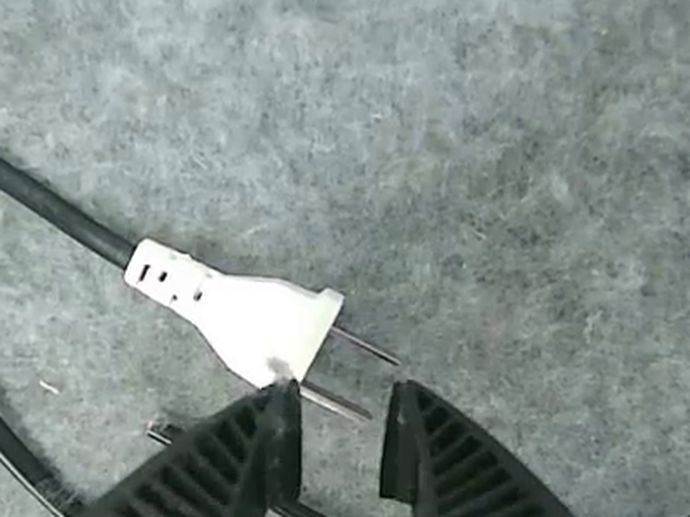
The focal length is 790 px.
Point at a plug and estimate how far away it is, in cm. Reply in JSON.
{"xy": [265, 326], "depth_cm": 14.5}
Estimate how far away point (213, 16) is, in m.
0.15
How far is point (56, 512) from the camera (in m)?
0.16
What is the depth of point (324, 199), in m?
0.16
